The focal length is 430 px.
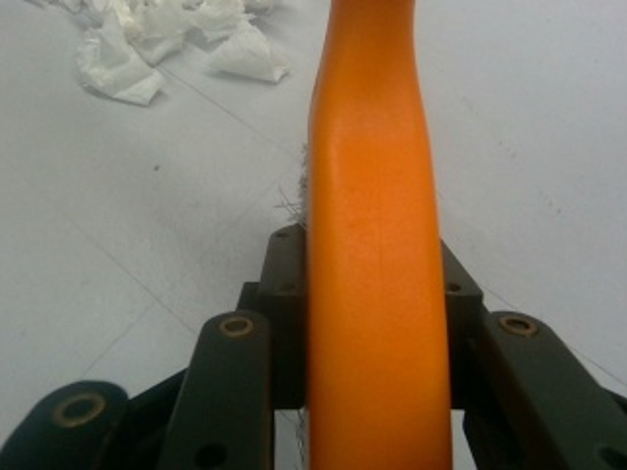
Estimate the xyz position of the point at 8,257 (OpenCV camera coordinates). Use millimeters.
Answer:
(-135, 10, 187)

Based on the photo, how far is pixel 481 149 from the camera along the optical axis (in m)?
0.211

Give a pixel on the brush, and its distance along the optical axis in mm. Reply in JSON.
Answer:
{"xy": [377, 243], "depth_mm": 75}

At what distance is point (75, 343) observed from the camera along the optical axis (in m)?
0.171

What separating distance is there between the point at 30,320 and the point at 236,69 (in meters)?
0.154

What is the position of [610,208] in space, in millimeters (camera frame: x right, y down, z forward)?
(138, -12, 197)

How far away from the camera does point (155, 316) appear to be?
176 millimetres

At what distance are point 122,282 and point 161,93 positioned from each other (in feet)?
0.350

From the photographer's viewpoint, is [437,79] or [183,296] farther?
[437,79]

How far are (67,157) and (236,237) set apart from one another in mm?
97

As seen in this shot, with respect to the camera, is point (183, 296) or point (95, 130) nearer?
point (183, 296)

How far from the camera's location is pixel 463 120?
0.219m

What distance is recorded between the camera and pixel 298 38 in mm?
246

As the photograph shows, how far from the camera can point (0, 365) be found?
0.549ft

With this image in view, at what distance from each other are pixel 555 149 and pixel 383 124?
0.170 m

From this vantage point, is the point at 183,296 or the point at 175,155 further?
the point at 175,155

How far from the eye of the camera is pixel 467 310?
0.078 meters

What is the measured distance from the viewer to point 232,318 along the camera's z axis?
0.247ft
